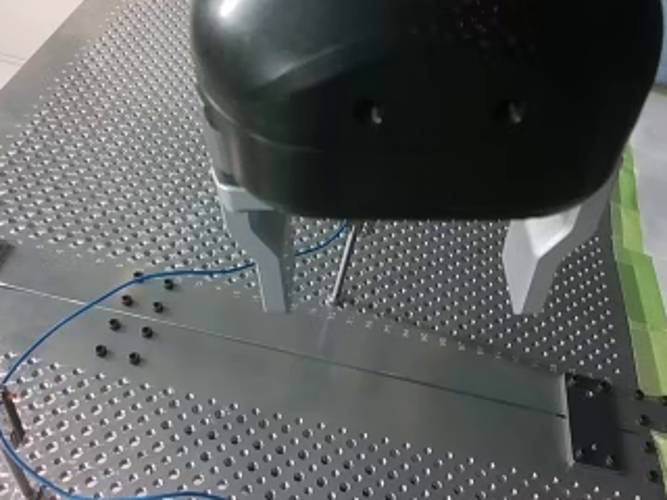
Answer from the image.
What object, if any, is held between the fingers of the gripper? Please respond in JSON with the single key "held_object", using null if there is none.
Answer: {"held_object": null}
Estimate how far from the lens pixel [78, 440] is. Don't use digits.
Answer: fifty-two centimetres
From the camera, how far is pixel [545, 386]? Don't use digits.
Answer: sixty-four centimetres
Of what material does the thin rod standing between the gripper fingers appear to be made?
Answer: Shiny, silver-coloured metal
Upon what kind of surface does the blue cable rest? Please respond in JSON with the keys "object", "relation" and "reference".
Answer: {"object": "blue cable", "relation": "on", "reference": "perforated tabletop"}
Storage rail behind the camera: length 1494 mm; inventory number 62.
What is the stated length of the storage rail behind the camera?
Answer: The stated length of the storage rail is 1494 mm.
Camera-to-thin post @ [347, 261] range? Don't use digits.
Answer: sixty-two centimetres
